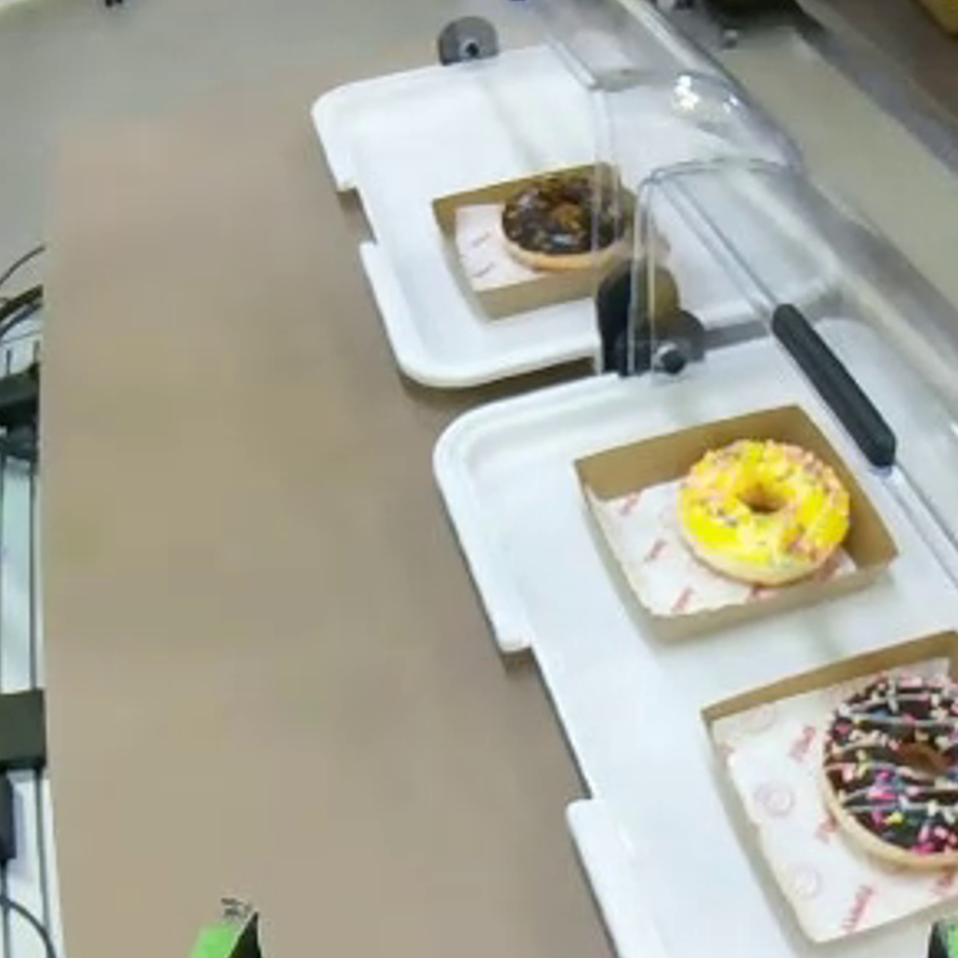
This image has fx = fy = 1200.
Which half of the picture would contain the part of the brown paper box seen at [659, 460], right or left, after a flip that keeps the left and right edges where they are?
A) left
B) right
B) right

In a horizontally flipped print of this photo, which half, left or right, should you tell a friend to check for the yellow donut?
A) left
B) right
A) left

